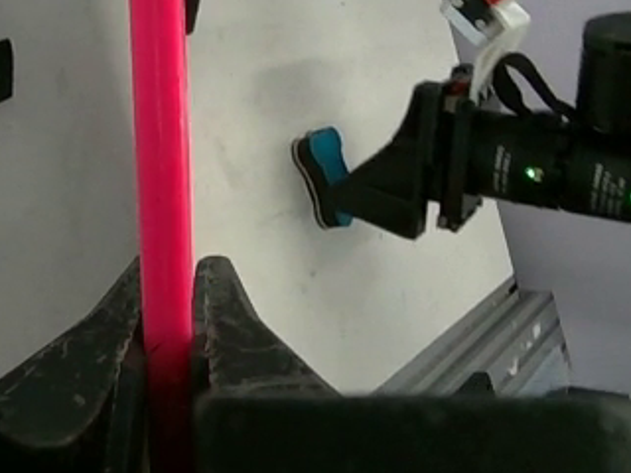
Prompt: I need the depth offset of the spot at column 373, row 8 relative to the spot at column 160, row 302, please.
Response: Approximately 592 millimetres.

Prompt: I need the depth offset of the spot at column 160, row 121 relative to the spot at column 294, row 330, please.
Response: Approximately -451 millimetres.

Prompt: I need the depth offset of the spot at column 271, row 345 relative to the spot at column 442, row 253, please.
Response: Approximately -630 millimetres.

